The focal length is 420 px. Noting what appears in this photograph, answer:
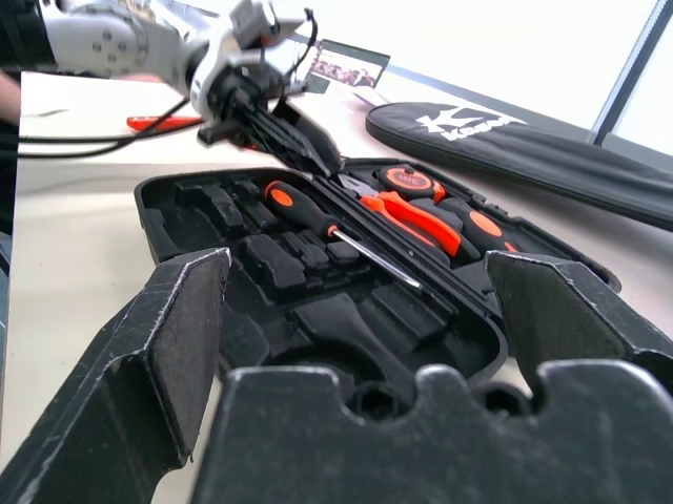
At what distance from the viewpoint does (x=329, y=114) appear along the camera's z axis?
68.4 cm

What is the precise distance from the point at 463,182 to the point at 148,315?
491 mm

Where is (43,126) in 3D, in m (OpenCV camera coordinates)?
(-0.289, -0.119, 0.413)

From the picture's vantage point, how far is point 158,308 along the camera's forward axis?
0.215 feet

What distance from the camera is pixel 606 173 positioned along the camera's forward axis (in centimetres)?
46.6

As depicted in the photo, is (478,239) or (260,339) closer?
(260,339)

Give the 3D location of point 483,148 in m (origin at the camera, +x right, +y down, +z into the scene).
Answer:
(0.186, -0.120, 0.514)

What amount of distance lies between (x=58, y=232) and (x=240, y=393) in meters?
0.281

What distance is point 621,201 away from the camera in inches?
16.33

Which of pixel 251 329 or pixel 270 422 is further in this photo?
pixel 251 329

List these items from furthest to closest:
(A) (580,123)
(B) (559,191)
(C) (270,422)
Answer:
(A) (580,123) > (B) (559,191) > (C) (270,422)

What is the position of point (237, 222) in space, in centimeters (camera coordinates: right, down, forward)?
(-6.6, -1.6, 28.7)

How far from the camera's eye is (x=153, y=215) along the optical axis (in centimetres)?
25.3

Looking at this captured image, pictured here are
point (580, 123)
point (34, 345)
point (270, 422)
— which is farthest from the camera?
point (580, 123)

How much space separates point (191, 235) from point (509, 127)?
49.4cm

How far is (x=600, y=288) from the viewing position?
2.73 inches

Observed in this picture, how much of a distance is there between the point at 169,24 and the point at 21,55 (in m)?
0.103

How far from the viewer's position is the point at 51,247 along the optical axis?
0.256 m

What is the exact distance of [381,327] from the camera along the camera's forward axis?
0.734 ft

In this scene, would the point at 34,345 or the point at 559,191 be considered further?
the point at 559,191

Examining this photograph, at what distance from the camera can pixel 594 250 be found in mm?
408

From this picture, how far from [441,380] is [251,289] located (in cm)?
19.7
